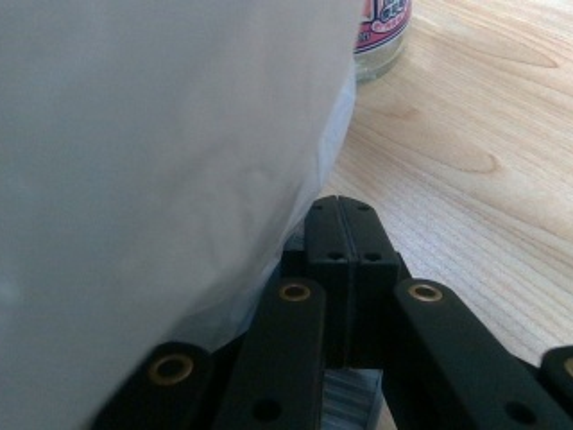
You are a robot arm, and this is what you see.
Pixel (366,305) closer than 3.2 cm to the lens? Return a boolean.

false

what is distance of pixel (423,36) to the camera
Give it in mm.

roughly 196 mm

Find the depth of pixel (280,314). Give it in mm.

roughly 66 mm

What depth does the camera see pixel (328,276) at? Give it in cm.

roughly 7.8 cm

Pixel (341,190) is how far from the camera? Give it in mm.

roughly 153 mm

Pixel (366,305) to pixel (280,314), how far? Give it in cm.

roughly 2.1 cm

